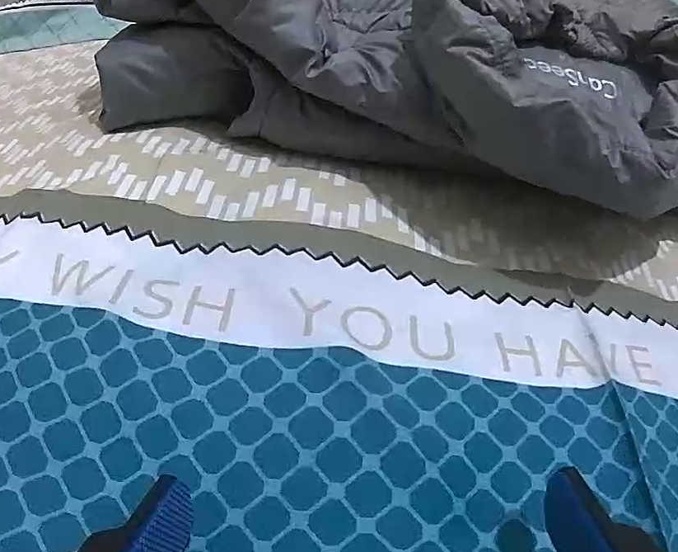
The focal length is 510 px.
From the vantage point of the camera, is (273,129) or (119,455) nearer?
(119,455)

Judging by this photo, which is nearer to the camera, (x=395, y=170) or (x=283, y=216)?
(x=283, y=216)

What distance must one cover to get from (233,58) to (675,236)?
0.249m

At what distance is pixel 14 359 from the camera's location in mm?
127

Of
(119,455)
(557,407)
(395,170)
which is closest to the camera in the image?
(119,455)

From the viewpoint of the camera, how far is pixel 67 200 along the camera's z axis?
186 millimetres

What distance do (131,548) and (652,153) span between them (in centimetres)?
19.5

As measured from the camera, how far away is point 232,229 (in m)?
0.188

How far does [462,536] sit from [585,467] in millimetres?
46

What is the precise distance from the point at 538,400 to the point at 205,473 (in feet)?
0.331

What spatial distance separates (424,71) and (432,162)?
0.048 m

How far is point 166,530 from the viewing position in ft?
0.297

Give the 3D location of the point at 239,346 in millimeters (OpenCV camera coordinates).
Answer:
(-30, 20, 147)

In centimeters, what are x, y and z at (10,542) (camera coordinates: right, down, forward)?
(-7.9, 5.8, 8.8)

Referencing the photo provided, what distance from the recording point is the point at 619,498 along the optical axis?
119 millimetres

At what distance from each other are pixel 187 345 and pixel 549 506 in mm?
108

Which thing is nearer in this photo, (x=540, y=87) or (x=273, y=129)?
(x=540, y=87)

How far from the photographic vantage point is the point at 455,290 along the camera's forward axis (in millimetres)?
183

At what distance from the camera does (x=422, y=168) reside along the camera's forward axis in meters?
0.236

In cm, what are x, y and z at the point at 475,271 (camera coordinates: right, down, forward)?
(5.3, -0.3, 19.4)

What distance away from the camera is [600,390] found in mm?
150

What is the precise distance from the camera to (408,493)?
0.118m

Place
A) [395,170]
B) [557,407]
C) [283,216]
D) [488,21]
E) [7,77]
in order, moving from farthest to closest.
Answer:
1. [7,77]
2. [395,170]
3. [283,216]
4. [488,21]
5. [557,407]
